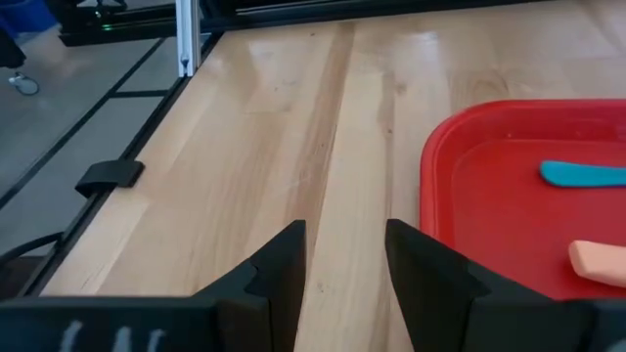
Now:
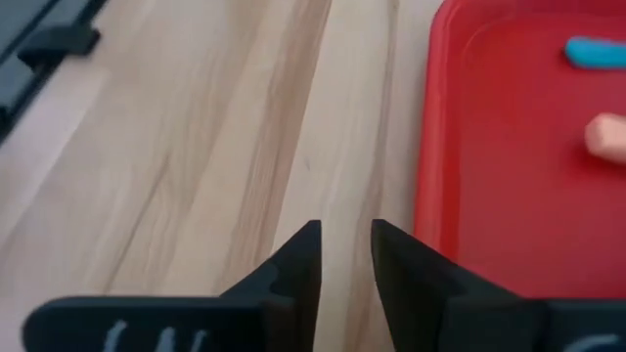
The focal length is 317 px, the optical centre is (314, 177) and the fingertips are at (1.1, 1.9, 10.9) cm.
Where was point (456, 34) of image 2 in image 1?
[444, 159]
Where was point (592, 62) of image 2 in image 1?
[564, 181]
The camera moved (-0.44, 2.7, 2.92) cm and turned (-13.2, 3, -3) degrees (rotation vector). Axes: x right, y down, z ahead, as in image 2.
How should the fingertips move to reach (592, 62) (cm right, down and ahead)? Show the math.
Same point in image 1: (564, 181)
Lens distortion: small
With the camera's turn undone = (564, 181) rotated by (13.2, -3, 3) degrees = (544, 121)
Parallax in y = 121 − 62 = 59 px
Pixels from centre = 121 − 177 = -56 px
Depth = (focal length × move down − pixels from centre × move ahead) / parallax = (317 × 2.7 − (-56) × 2.92) / 59 = (855.9 − (-163.52)) / 59 = 1019.42 / 59 = 17.3 cm
Right of the camera ≈ 15.4 cm
Down from the camera ≈ -6.4 cm
Offset = (right, down, depth) − fingertips = (15.4, -6.4, 17.3) − (1.1, 1.9, 10.9) = (14.3, -8.3, 6.4) cm
Between the fingers? no
